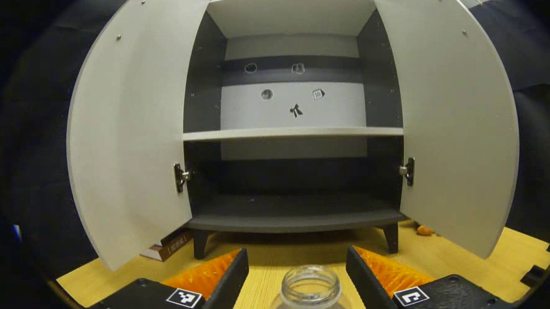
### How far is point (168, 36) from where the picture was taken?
263 millimeters

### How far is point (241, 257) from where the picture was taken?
130 millimeters

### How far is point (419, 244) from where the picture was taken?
369 millimeters

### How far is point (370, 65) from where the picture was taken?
486 millimeters

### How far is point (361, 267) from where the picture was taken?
99 millimeters

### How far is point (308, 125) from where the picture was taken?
601 millimeters

